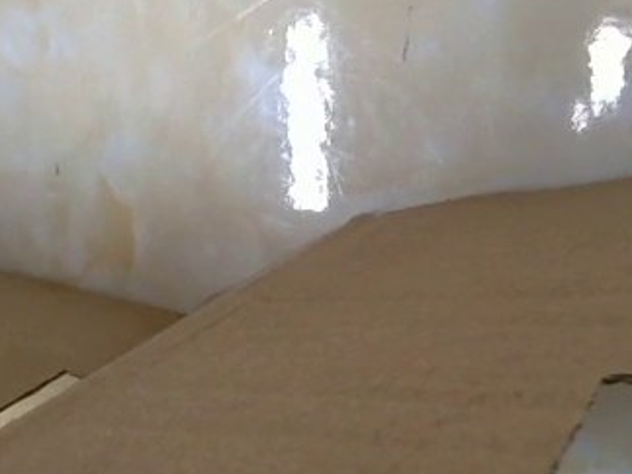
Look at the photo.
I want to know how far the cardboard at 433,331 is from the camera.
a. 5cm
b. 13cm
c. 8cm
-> c.
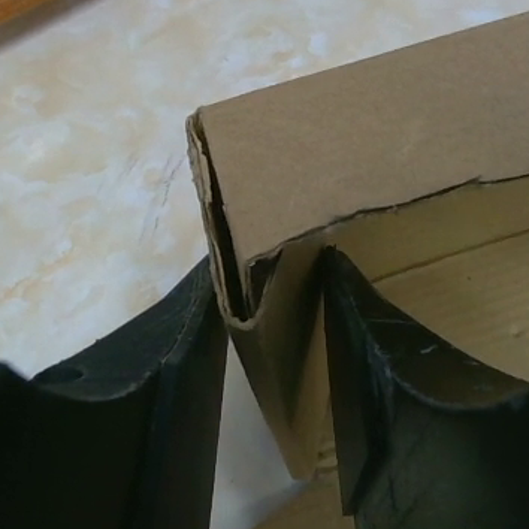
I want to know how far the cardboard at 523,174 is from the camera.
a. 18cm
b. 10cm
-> b.
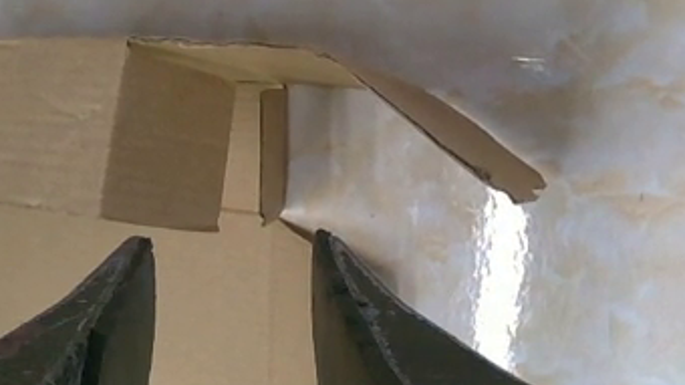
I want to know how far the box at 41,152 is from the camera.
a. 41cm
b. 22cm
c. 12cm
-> b.
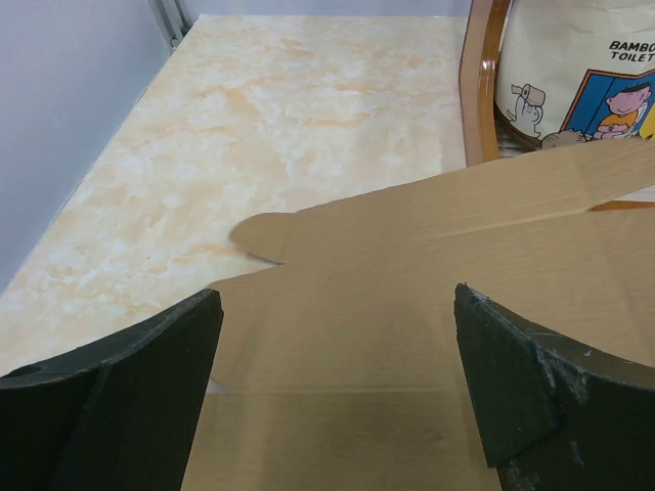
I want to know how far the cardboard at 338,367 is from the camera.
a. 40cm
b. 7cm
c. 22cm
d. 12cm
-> c.
